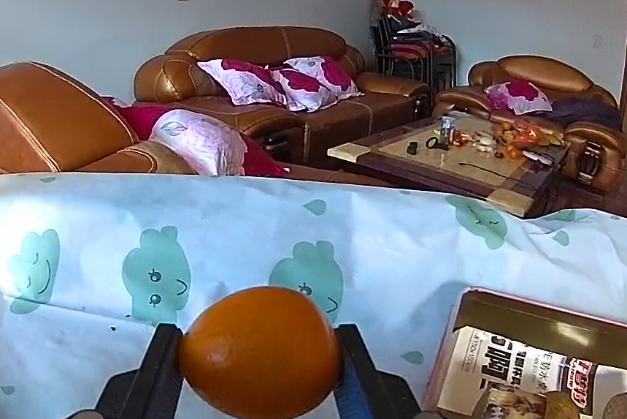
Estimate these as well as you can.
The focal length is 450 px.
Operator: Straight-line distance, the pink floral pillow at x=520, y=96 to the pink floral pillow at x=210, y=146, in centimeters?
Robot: 279.8 cm
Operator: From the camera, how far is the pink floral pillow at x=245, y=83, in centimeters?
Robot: 230.5 cm
